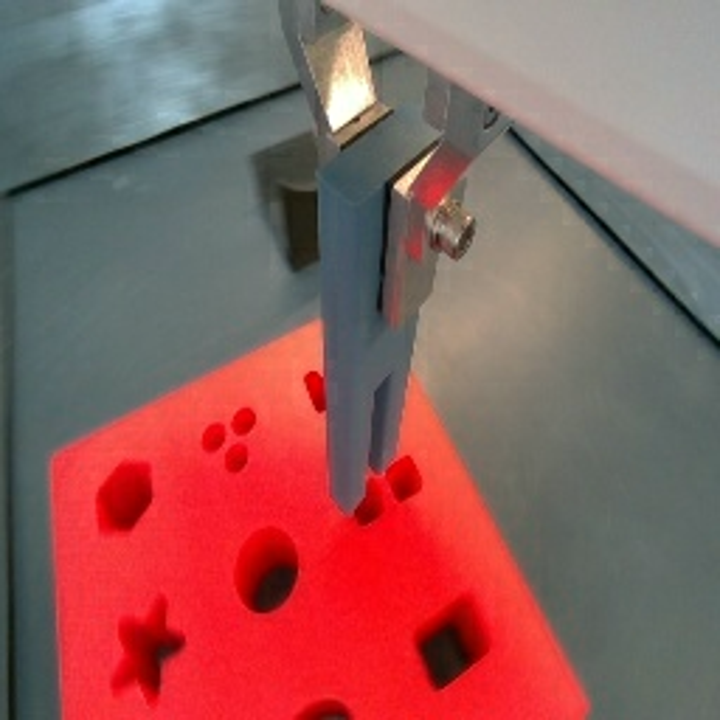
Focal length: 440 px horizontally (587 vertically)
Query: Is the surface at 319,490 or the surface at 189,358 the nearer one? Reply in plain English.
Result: Weighing the surface at 319,490 against the surface at 189,358 for camera distance, the nearer is the surface at 319,490.
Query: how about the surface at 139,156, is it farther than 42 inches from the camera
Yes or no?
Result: No
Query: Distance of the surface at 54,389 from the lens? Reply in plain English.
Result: Seen from the camera, the surface at 54,389 lies at a depth of 14.2 inches.
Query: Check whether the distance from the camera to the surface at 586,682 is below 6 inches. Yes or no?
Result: No
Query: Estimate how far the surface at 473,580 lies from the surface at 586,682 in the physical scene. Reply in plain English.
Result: distance from the surface at 586,682 to the surface at 473,580 is roughly 3.6 inches
